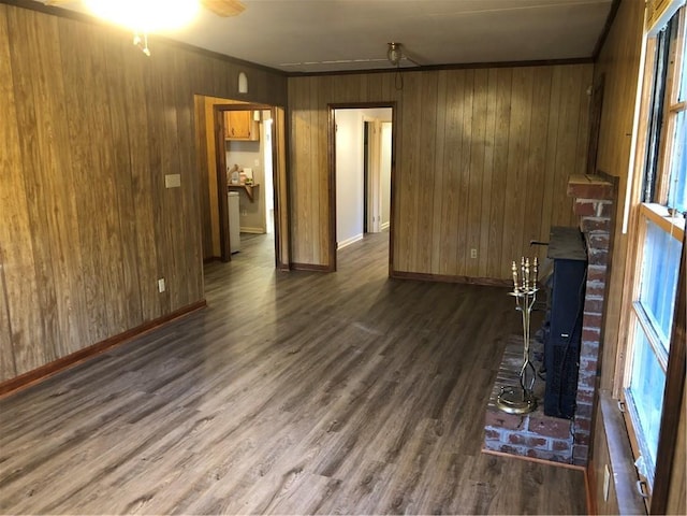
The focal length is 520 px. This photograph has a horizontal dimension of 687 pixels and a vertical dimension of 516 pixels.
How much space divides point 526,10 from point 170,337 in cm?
354

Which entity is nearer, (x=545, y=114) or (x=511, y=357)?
(x=511, y=357)

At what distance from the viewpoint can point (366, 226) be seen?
9.64 m

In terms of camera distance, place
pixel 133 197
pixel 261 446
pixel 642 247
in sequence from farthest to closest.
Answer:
pixel 133 197
pixel 261 446
pixel 642 247

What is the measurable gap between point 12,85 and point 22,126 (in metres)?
0.24

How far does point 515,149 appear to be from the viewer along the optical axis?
18.3 ft

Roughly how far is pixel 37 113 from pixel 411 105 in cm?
381

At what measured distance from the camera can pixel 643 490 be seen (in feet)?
4.48

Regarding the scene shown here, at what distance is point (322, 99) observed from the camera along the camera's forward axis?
20.4 ft

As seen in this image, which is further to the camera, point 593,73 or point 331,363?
point 593,73

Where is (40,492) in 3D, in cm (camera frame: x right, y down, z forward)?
(-134, 104, 232)

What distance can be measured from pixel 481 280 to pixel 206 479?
4.26 metres

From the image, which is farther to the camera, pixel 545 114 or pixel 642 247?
pixel 545 114

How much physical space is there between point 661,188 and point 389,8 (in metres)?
2.27

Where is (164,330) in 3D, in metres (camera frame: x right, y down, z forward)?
(-1.50, 0.61, 4.42)

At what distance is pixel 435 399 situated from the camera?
3.22 metres

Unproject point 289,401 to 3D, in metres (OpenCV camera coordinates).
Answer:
(-0.33, 0.87, 3.19)

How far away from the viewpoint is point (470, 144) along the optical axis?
5738 millimetres

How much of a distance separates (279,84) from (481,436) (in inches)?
185

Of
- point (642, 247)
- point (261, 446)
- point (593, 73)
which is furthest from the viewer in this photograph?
point (593, 73)

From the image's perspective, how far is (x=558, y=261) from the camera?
8.09 ft

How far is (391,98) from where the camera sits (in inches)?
234

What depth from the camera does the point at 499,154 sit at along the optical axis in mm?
5652
